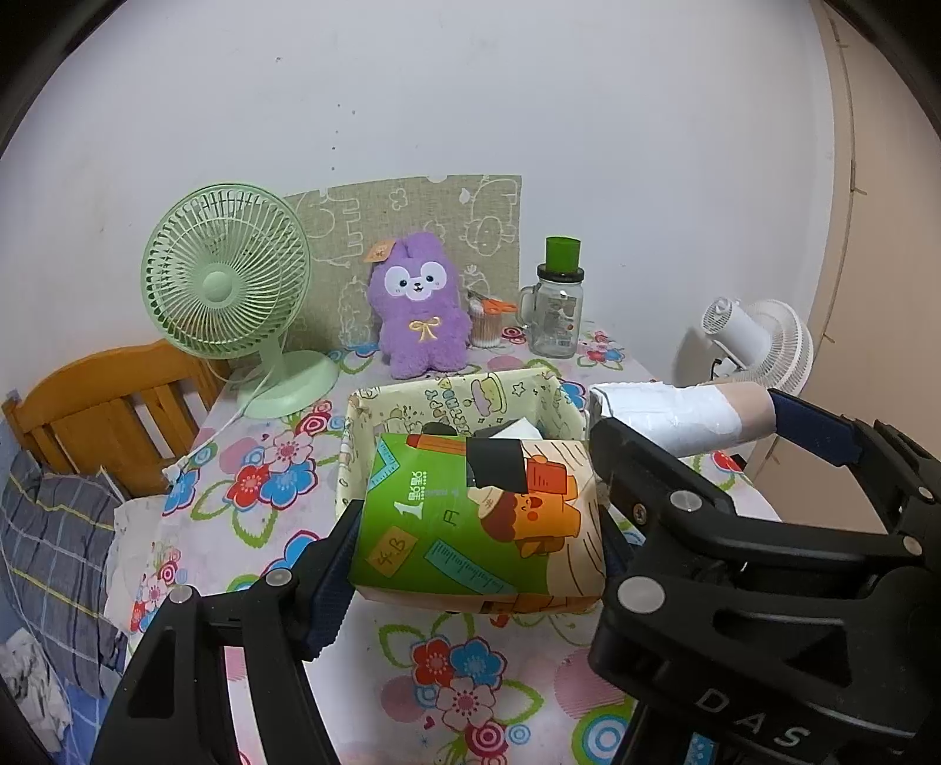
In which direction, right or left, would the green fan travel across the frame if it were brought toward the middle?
Right.
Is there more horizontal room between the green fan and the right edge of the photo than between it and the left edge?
Yes.
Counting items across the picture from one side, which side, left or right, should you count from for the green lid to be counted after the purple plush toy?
Left.
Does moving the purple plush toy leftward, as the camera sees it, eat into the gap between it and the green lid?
No.
